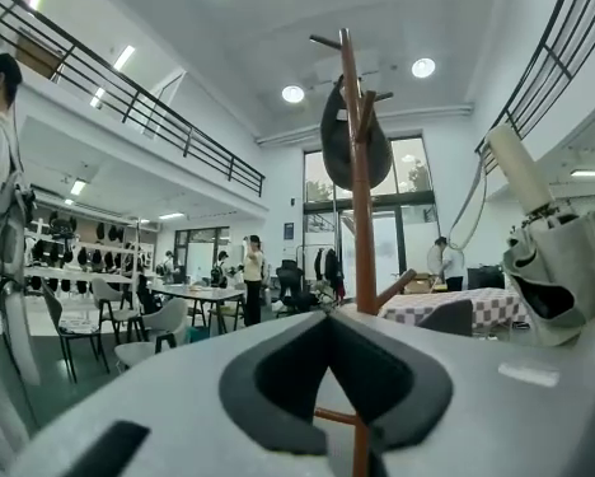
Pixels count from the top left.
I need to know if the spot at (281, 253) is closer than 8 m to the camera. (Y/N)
Y.
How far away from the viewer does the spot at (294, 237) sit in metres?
Around 4.79 m.
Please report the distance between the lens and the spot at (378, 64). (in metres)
Around 2.95 m.
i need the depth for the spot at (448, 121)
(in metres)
Around 3.62 m.
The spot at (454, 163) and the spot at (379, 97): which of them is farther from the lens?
The spot at (454, 163).
